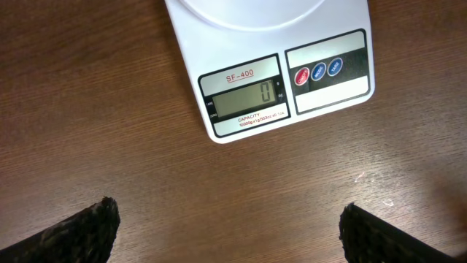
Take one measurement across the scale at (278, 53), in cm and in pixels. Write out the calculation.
True span ≈ 15.4 cm
Edge pixels: (188, 72), (372, 58)
Apparent span = √((372 − 188)² + (72 − 58)²) = 185 px
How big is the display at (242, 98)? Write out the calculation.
True span ≈ 5.1 cm
Edge pixels: (215, 107), (274, 90)
Apparent span = √((274 − 215)² + (107 − 90)²) = 61 px
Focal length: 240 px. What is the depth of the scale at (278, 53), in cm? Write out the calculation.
Depth = focal length × true span / apparent span = 240 × 15.4 / 185 = 20.0 cm
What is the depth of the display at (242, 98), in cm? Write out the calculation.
Depth = focal length × true span / apparent span = 240 × 5.1 / 61 = 20.1 cm
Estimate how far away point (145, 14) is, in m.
0.20
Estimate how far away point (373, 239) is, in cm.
7.6
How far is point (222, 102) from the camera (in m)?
0.20
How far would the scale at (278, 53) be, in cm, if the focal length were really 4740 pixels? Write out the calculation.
Depth = focal length × true span / apparent span = 4740 × 15.4 / 185 = 394.6 cm
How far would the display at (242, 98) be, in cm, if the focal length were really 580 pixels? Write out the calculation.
Depth = focal length × true span / apparent span = 580 × 5.1 / 61 = 48.5 cm
